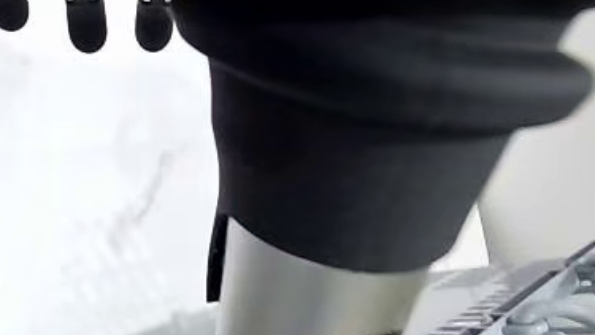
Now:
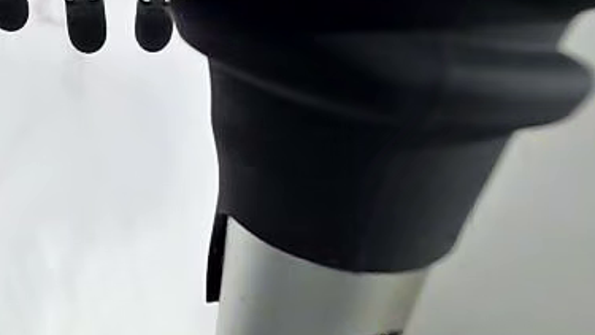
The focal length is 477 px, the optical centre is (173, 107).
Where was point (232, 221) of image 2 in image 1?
on the gripper
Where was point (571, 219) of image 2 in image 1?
out of view
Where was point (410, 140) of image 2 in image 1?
on the gripper
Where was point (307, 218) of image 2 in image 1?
on the gripper
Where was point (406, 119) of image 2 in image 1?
on the gripper
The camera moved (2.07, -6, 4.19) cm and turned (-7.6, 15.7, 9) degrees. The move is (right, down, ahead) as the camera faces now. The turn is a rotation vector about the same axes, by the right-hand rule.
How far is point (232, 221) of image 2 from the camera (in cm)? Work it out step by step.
In image 1: it moves with the camera, so can't triangulate
Depth ≈ 7.6 cm
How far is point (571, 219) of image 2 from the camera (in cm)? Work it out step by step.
In image 1: out of view, so can't triangulate
Depth ≈ 66.5 cm
